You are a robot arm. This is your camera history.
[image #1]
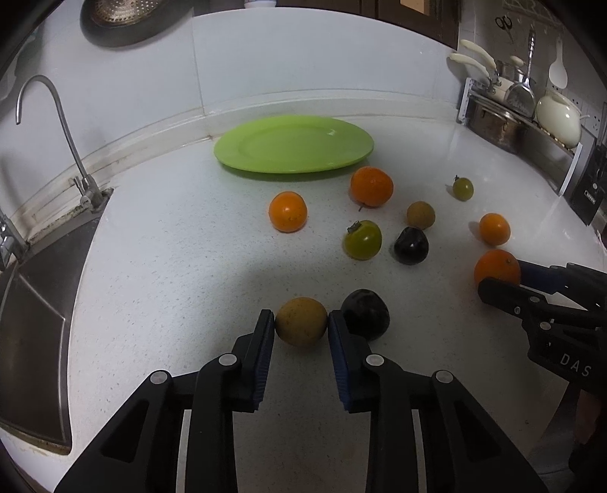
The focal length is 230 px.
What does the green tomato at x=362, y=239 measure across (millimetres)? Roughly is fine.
27 millimeters
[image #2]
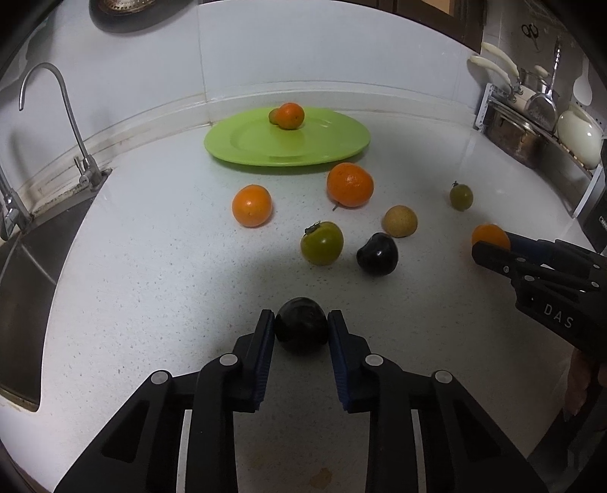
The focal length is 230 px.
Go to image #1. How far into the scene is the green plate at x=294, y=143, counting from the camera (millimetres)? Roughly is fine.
306 millimeters
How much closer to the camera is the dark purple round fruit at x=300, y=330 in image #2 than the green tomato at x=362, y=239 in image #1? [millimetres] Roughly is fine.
51 millimeters
